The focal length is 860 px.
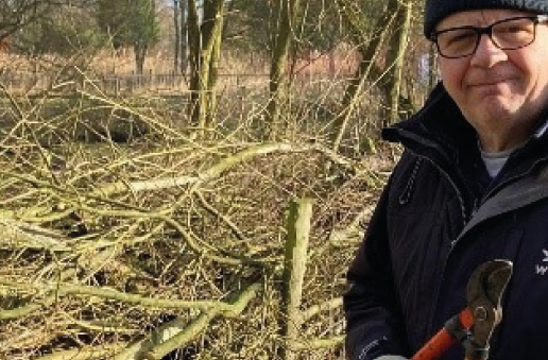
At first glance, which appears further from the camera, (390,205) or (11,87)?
(11,87)

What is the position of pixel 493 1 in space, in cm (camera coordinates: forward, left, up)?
(189, -46, 37)

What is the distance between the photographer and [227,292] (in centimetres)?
459

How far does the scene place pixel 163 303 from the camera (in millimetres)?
3790

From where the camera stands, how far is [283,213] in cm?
520

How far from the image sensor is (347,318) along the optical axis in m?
2.36

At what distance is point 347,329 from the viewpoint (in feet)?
7.68

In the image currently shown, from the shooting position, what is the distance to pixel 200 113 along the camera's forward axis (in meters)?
6.36

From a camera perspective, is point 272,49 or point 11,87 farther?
point 272,49

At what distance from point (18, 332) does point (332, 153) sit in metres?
2.92

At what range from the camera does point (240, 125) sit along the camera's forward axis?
534cm

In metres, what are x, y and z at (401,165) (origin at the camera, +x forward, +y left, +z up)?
(2.24, -0.32, 0.04)

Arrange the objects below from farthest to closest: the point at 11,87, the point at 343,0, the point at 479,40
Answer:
the point at 343,0 → the point at 11,87 → the point at 479,40

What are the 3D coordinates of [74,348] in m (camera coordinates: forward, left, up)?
(3.57, 0.84, -0.71)

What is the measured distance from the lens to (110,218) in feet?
13.3

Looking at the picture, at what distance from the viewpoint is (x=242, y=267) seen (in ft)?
15.4

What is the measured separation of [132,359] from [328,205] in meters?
2.17

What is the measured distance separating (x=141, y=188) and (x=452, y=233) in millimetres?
2586

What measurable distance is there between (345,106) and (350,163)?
163 centimetres

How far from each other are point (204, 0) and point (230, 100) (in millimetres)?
2992

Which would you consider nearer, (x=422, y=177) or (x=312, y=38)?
(x=422, y=177)

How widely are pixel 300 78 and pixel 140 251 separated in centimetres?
414

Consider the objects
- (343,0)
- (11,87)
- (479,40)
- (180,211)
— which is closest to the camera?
(479,40)
